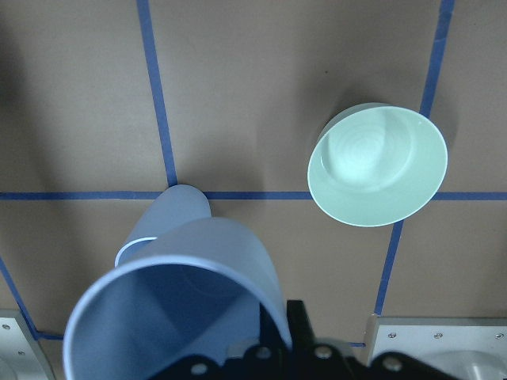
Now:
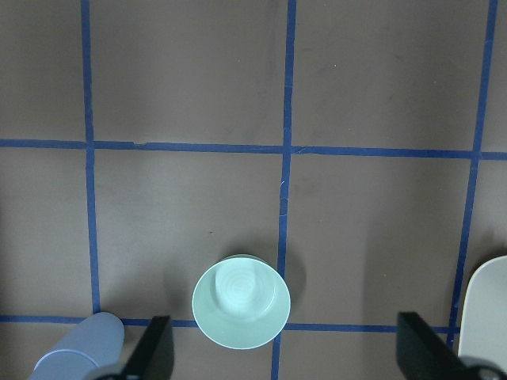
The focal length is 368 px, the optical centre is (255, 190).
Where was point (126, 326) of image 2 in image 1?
[211, 200]
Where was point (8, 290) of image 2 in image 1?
[58, 163]
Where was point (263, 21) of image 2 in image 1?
out of view
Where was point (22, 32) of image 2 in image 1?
out of view
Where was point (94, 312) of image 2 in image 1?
[170, 185]
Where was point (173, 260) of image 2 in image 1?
[271, 114]
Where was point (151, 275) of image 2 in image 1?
[240, 136]
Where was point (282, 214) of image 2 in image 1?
[438, 38]
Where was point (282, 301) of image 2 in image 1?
[426, 165]
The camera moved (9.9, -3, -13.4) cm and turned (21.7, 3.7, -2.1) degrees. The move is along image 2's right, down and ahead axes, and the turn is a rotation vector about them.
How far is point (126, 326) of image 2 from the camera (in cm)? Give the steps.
In image 1: (211, 200)
Lens distortion: small
With the camera's turn undone = (211, 200) rotated by (-21.7, -3.7, 2.1) degrees = (178, 347)
Shift in x = 178 - 126 = 52 px
Pixels from centre = 178 - 255 = -77 px
Depth = (focal length * move right - pixels from centre * move ahead) / shift = (368 * 9.9 - (-77) * (-13.4)) / 52 = (3643.2 - 1031.8) / 52 = 2611.4 / 52 = 50.2 cm
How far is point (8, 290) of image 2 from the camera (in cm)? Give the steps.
In image 1: (58, 163)
Lens distortion: small
With the camera's turn undone = (58, 163) rotated by (-21.7, -3.7, 2.1) degrees = (15, 299)
Shift in y = 299 - 290 = 9 px, too small to triangulate
Estimated depth ≈ 48.9 cm
